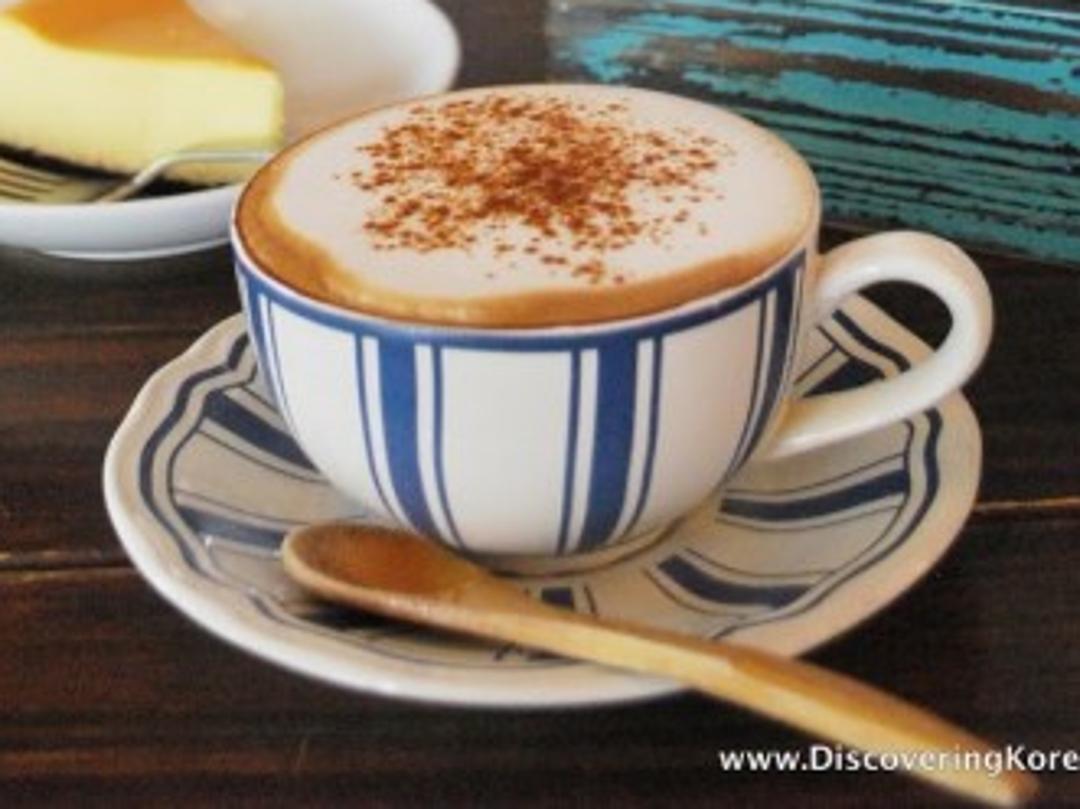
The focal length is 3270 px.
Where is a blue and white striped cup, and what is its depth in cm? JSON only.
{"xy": [588, 396], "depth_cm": 53.9}
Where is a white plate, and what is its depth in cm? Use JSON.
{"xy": [693, 582], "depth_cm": 56.9}
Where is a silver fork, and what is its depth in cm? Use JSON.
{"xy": [21, 177], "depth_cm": 75.9}
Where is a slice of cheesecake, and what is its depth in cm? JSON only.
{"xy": [112, 79], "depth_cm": 76.0}
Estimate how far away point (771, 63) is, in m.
0.714
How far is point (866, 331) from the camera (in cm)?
63.8
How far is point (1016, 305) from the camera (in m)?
0.671
